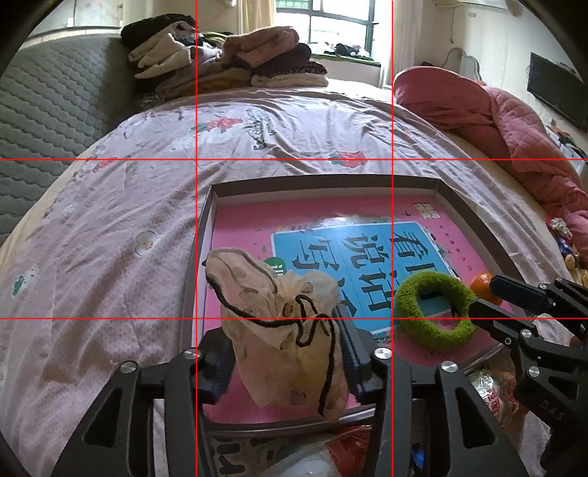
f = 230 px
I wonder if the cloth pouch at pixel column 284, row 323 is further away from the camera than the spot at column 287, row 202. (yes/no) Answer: No.
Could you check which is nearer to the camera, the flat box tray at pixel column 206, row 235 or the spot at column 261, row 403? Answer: spot at column 261, row 403
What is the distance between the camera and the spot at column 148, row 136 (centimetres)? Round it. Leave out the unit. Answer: 41
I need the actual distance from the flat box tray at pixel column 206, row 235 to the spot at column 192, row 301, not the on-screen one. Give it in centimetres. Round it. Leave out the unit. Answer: 7
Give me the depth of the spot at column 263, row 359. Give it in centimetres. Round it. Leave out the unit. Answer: 10
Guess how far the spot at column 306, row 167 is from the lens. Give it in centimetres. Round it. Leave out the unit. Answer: 31
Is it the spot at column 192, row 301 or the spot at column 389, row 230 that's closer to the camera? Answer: spot at column 192, row 301
